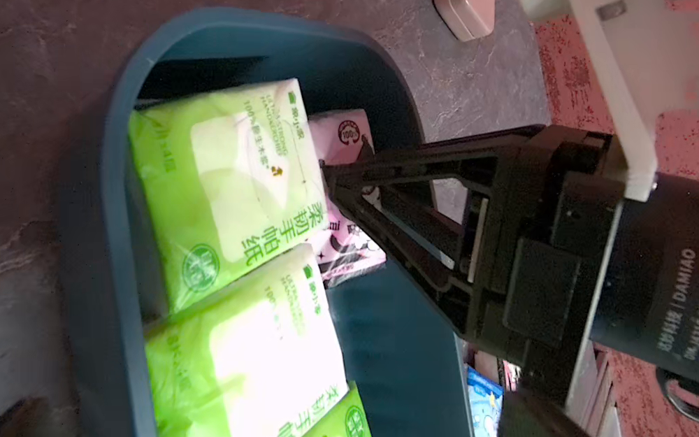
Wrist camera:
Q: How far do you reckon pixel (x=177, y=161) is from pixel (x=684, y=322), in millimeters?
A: My estimate is 147 millimeters.
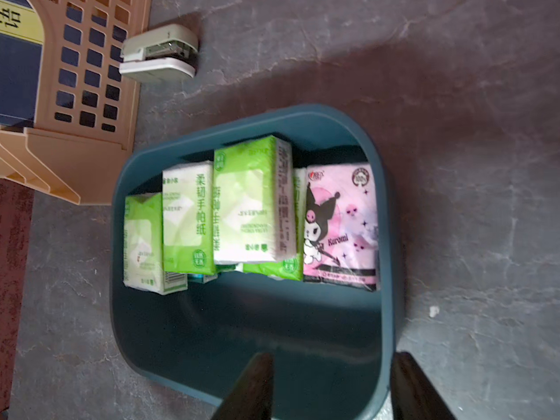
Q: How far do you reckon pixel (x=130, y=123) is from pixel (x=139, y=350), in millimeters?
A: My estimate is 247 millimeters.
